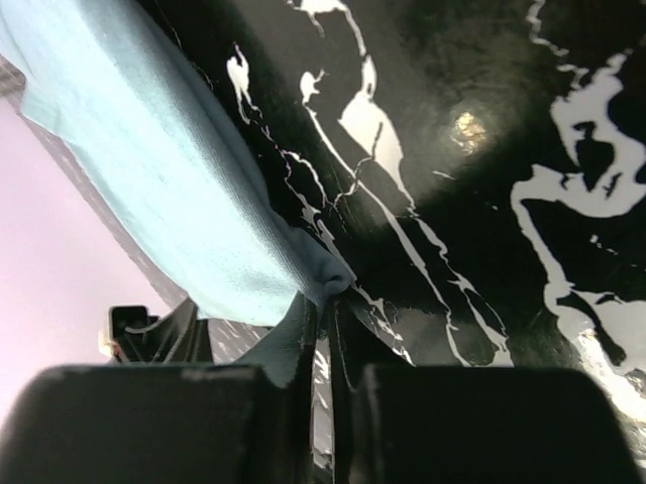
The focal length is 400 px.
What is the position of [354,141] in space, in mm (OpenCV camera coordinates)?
(7, -25, 93)

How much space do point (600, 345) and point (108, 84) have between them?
0.174m

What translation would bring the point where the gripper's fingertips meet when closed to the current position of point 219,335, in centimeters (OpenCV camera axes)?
(-12.7, 8.7, 32.4)

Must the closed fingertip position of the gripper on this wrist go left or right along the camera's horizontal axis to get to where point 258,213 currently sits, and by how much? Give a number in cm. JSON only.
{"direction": "left", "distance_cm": 2.0}

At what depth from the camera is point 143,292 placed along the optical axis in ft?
2.336

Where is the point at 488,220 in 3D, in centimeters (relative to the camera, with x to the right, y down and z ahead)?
(3.2, -0.5, 7.8)

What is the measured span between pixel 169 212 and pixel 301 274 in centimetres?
11.4

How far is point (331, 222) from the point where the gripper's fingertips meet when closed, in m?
0.038

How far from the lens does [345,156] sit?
0.099 meters

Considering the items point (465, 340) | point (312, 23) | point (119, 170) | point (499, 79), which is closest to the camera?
point (499, 79)

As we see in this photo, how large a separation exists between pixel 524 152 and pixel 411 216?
0.108ft

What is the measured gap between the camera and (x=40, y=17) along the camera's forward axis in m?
0.161

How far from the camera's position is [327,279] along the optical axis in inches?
5.36

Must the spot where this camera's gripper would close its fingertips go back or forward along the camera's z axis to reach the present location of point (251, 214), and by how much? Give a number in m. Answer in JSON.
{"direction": "back", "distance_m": 0.022}

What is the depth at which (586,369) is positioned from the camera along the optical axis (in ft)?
0.270

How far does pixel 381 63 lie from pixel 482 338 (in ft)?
0.234

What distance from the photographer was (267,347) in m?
0.090

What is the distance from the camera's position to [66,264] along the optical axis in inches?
26.25

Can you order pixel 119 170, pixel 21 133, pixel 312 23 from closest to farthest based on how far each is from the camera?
pixel 312 23 → pixel 119 170 → pixel 21 133

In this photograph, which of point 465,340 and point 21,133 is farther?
point 21,133

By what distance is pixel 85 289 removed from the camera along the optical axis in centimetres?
67.5

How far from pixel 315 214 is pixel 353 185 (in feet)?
0.085

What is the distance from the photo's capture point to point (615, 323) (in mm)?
71

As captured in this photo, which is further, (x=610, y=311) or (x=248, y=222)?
(x=248, y=222)

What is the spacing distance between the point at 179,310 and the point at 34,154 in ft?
1.746

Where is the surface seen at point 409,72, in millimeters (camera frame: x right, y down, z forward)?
(15, -32, 71)
